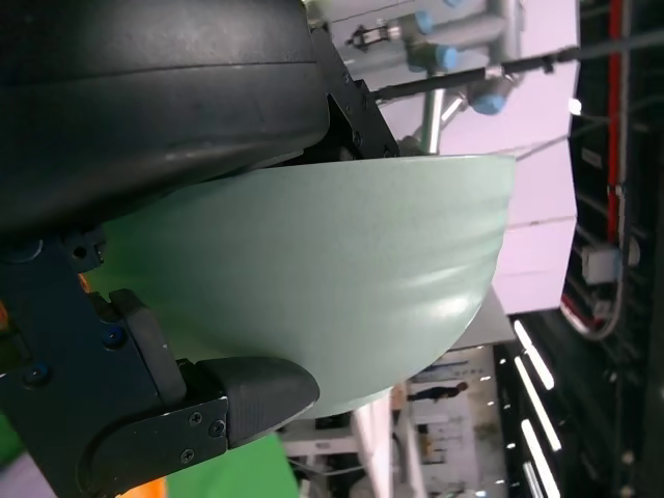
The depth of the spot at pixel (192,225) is 8 centimeters.
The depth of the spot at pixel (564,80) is 181 centimeters.
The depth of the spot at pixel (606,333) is 462 centimeters.
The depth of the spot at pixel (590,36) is 371 centimeters.
